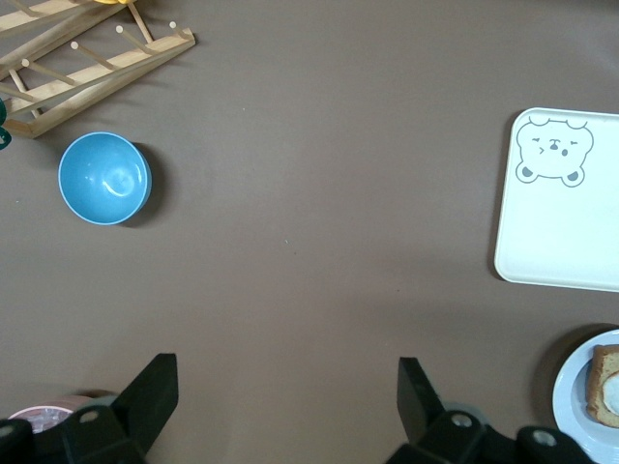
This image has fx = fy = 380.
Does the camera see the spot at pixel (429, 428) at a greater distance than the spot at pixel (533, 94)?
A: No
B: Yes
A
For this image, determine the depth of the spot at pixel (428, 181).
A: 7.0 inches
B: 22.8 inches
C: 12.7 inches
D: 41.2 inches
B
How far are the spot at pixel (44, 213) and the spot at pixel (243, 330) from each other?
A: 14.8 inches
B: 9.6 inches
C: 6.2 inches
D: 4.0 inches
A
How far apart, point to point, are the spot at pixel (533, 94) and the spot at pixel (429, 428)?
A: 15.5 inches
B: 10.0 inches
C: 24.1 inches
C
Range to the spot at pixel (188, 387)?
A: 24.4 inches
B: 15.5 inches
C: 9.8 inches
A
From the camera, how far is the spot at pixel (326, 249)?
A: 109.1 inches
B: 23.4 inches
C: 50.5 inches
B
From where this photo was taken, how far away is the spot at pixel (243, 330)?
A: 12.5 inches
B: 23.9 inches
B
